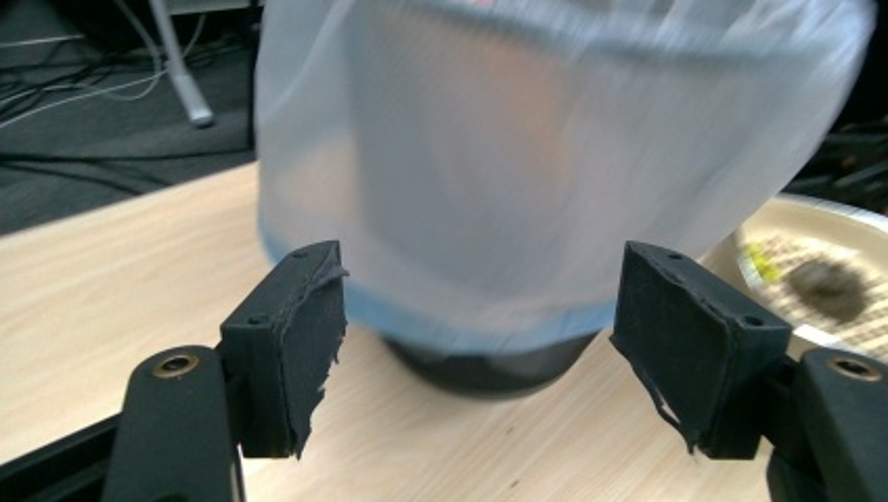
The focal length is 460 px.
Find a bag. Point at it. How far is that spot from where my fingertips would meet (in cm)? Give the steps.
Where the fingertips would meet: at (485, 277), depth ~ 11.2 cm
Bag: at (543, 157), depth ~ 16.6 cm
Ahead = object depth - fingertip depth = 16.6 - 11.2 = 5.4 cm
Right of the fingertips ~ 2.7 cm
Down from the fingertips ~ -4.1 cm
Straight-line distance = sqrt(ahead**2 + right**2 + down**2) = sqrt(5.4**2 + 2.7**2 + (-4.1)**2) = 7.3 cm
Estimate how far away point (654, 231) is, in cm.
20.3
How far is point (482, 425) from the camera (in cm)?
32.6
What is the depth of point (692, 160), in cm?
18.2
